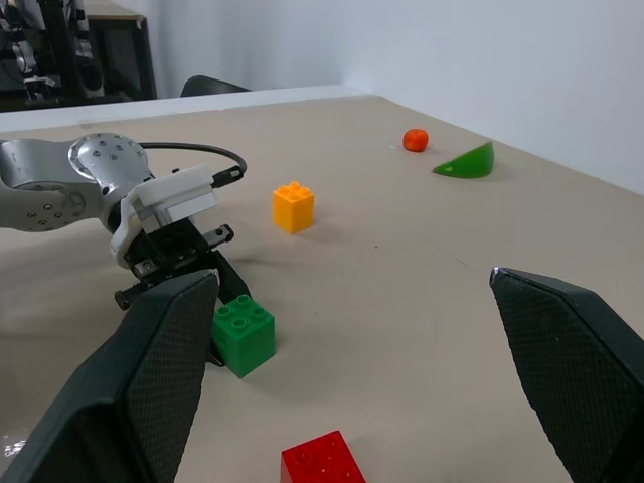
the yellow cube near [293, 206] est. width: 4.0 centimetres
